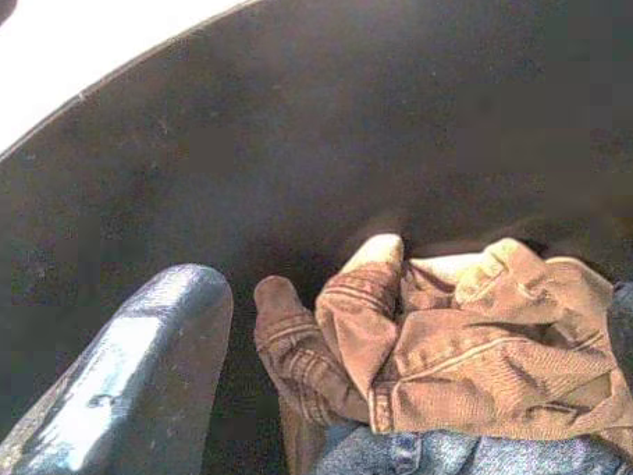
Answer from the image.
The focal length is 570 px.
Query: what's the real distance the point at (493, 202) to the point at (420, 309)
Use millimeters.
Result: approx 67 mm
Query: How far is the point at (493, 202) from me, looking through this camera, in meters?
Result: Looks like 0.226 m.
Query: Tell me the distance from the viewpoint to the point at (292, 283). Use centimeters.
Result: Somewhere near 29.0 cm.
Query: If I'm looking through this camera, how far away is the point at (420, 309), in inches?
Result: Maybe 10.5 in.
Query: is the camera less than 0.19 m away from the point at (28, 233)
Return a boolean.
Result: False
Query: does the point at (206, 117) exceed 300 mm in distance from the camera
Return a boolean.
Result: False
